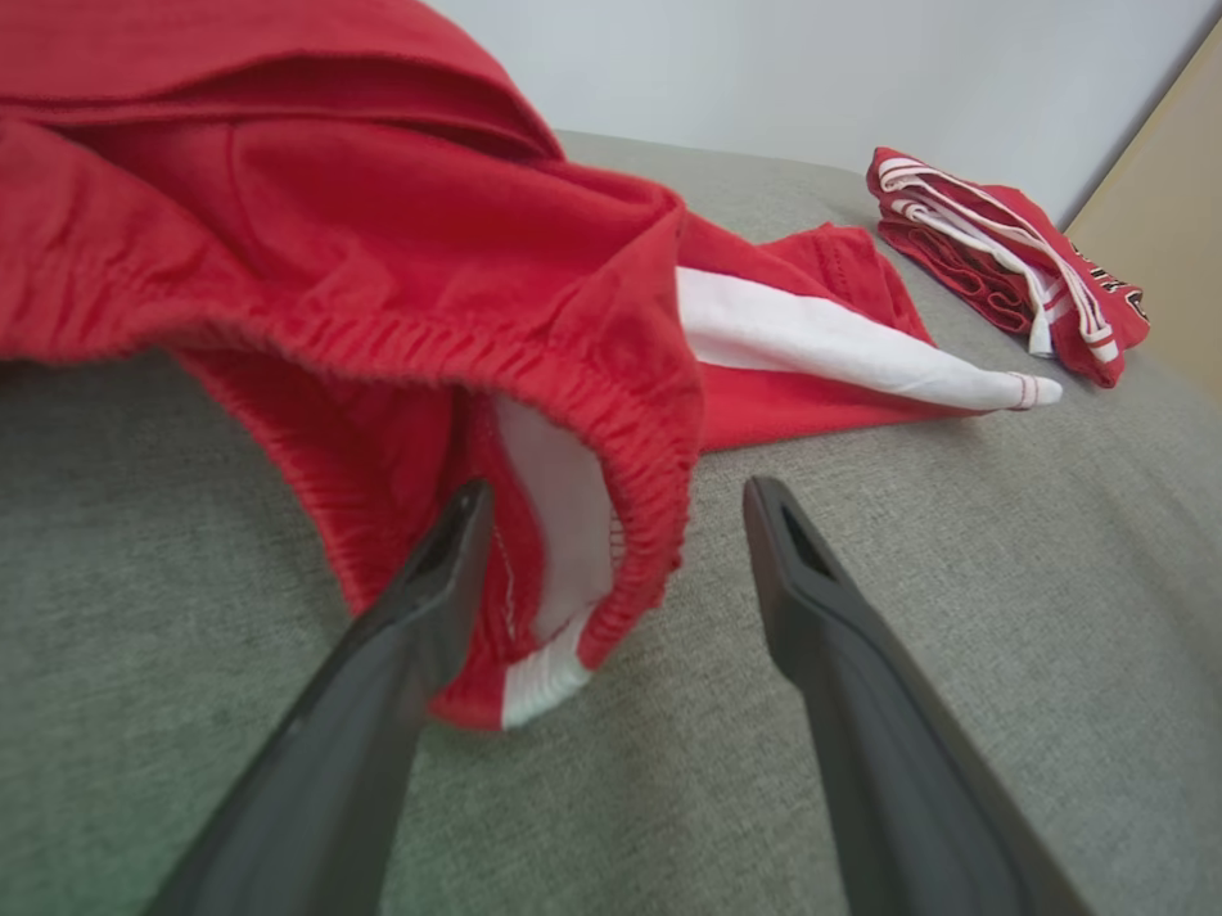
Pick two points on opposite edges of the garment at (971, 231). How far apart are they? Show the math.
Real span ≈ 15.7 cm
Edges: (873, 155), (1125, 349)
Span in pixels = √((1125 - 873)² + (349 - 155)²) = 318 px
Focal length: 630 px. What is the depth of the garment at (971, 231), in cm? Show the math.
Distance = focal length × real span / span in pixels = 630 × 15.7 / 318 = 31.1 cm
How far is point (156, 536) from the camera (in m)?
0.106
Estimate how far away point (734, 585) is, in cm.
14.9
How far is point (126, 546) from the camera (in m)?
0.103
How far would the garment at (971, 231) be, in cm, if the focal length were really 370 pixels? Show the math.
Distance = focal length × real span / span in pixels = 370 × 15.7 / 318 = 18.3 cm
